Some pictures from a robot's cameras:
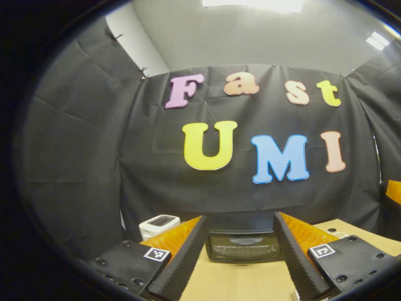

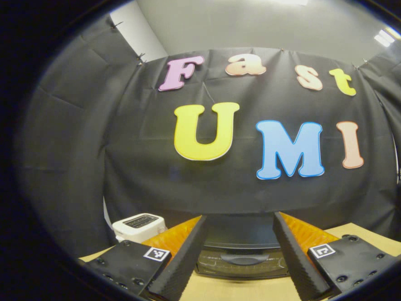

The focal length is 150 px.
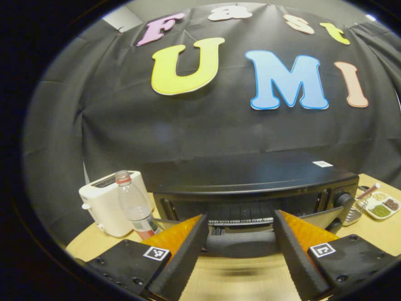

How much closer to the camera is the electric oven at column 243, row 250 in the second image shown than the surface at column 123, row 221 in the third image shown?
8.6cm
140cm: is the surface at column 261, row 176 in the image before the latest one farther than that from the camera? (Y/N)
N
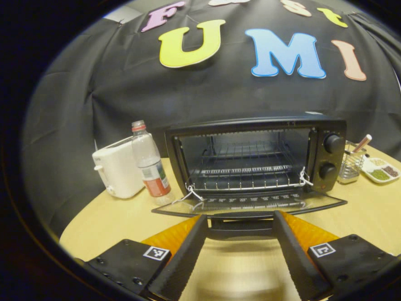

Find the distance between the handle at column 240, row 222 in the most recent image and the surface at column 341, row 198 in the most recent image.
about 28.3cm
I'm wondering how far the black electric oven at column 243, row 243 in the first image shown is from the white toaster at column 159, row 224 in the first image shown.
about 39.0cm
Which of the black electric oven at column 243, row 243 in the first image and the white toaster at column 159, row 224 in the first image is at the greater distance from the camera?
the white toaster
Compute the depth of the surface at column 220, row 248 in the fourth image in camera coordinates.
about 19.5cm
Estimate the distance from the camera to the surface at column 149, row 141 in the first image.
about 100.5cm
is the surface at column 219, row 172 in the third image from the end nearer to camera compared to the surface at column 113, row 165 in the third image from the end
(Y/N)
Y
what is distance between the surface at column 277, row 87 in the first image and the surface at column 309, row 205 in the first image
about 99.2cm
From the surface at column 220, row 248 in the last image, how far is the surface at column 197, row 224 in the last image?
about 13.5cm
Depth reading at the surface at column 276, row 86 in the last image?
about 48.0cm
